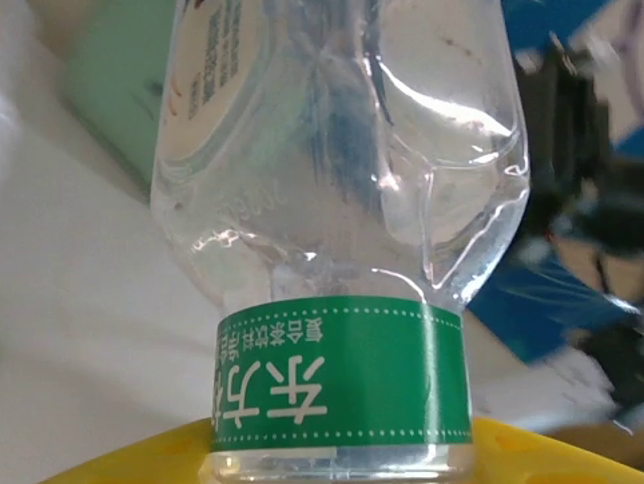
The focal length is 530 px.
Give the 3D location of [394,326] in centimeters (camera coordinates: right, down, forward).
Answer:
(1.0, 1.2, 7.4)

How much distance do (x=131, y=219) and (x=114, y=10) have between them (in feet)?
0.775

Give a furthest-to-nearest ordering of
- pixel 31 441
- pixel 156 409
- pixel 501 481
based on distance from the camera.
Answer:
pixel 156 409 > pixel 31 441 > pixel 501 481

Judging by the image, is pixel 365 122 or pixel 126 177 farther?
pixel 126 177

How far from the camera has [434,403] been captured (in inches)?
2.85

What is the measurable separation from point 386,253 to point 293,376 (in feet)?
0.075

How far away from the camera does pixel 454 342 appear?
80 mm

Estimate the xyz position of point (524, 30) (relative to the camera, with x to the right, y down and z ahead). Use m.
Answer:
(0.232, -0.243, 0.597)

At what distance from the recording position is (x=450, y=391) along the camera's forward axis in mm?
75

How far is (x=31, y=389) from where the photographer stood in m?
0.429

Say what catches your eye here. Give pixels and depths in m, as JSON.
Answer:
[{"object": "green-banded bottle", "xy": [349, 131], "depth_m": 0.082}, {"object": "mint-green case", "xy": [130, 66], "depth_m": 0.613}]

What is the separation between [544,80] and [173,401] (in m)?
0.425

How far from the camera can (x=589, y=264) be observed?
606 mm

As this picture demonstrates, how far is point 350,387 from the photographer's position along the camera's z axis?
0.229 feet

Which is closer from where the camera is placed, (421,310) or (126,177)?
(421,310)

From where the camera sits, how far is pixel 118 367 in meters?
0.492

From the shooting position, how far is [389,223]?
0.080 m
